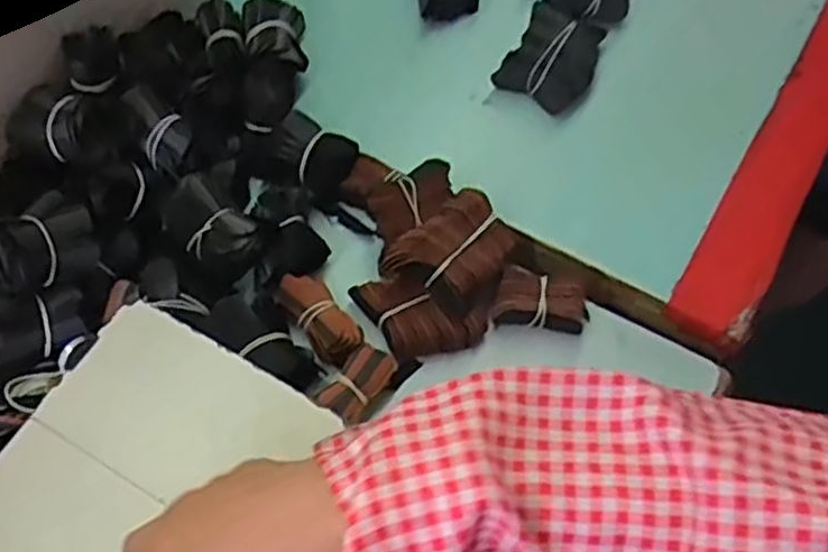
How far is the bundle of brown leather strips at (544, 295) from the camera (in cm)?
59.0
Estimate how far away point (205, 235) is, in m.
0.544
